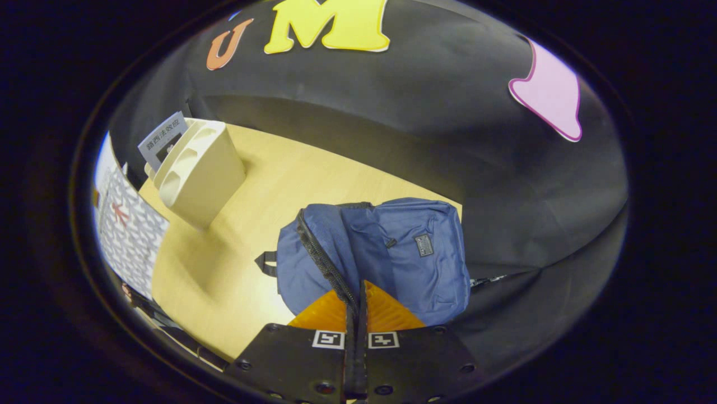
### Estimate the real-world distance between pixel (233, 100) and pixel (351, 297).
approximately 761 mm

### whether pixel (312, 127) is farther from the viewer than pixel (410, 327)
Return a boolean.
true

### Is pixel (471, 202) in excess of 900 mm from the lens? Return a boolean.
false

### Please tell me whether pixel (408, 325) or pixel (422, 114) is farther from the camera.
pixel (422, 114)

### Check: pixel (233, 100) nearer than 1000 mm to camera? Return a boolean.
true

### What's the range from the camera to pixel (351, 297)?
approximately 111 mm

